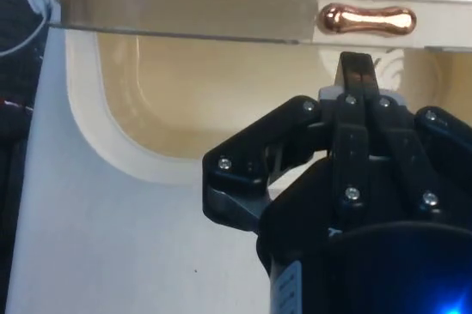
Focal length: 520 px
- Tell me the distance from the viewpoint to the small copper handle. Tell me briefly.
- Roughly 24.9 cm.
- Tell me the actual length of the small copper handle. Tell me briefly.
- Somewhere around 4.7 cm.
